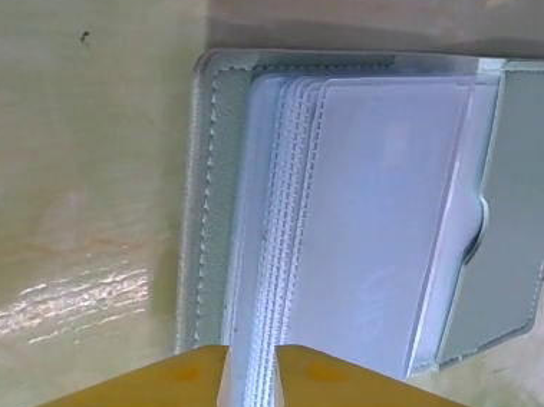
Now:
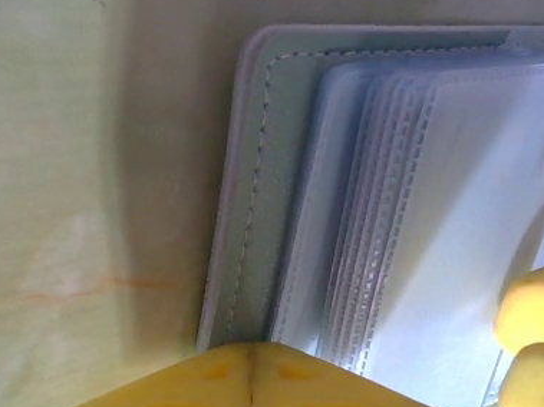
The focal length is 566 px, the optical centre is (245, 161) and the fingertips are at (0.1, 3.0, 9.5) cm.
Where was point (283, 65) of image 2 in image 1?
[224, 75]
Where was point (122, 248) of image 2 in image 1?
[105, 217]
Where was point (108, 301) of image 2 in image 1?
[96, 256]
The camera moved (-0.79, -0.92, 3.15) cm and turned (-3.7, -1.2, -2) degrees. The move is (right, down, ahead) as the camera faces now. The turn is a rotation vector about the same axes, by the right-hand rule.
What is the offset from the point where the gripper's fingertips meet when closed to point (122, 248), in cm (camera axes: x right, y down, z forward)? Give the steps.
In image 1: (105, 217)
Lens distortion: small
With the camera's turn undone = (105, 217) rotated by (3.7, 1.2, 2) degrees = (117, 175)
Parallax in y = 175 - 248 = -73 px
Pixels from centre = 175 - 161 = 14 px
Depth = (focal length * move down - pixels from centre * move ahead) / parallax = (566 * (-0.92) - 14 * 3.15) / (-73) = (-520.72 - 44.1) / (-73) = -564.82 / (-73) = 7.7 cm
Right of the camera = (x - centre x) * depth / focal length = (122 - 245) * 7.7 / 566 = -1.7 cm
Down from the camera = (y - centre y) * depth / focal length = (248 - 161) * 7.7 / 566 = 1.2 cm
Offset = (right, down, depth) - fingertips = (-1.7, 1.2, 7.7) - (0.1, 3.0, 9.5) = (-1.8, -1.8, -1.8) cm
Would closing now pinch that exact spot? no
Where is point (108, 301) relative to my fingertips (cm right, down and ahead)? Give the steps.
In image 1: (96, 256)
Lens distortion: small
With the camera's turn undone = (96, 256) rotated by (3.7, 1.2, 2) degrees = (107, 213)
Parallax in y = 213 - 301 = -88 px
Pixels from centre = 213 - 161 = 52 px
Depth = (focal length * move down - pixels from centre * move ahead) / parallax = (566 * (-0.92) - 52 * 3.15) / (-88) = (-520.72 - 163.8) / (-88) = -684.52 / (-88) = 7.8 cm
Right of the camera = (x - centre x) * depth / focal length = (108 - 245) * 7.8 / 566 = -1.9 cm
Down from the camera = (y - centre y) * depth / focal length = (301 - 161) * 7.8 / 566 = 1.9 cm
Offset = (right, down, depth) - fingertips = (-1.9, 1.9, 7.8) - (0.1, 3.0, 9.5) = (-2.0, -1.1, -1.7) cm
Would closing now pinch that exact spot? maybe
